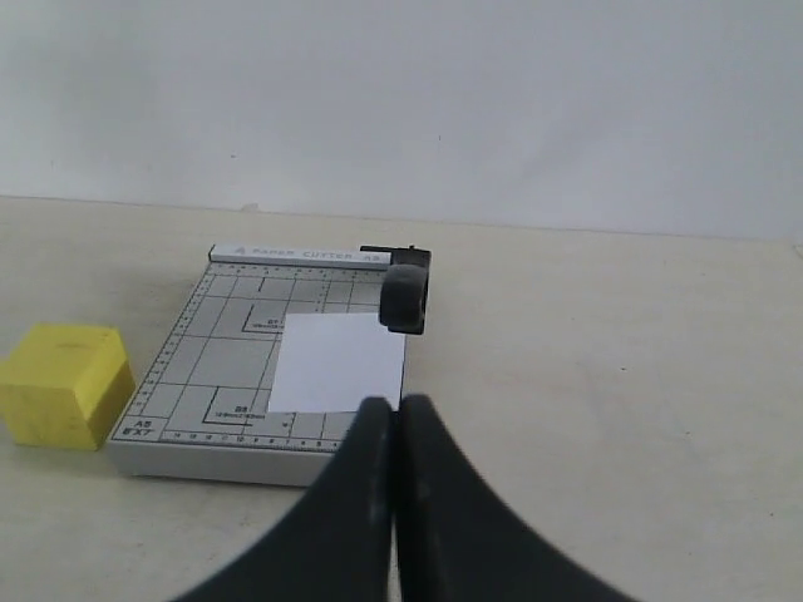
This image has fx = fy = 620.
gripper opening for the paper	9.2 cm
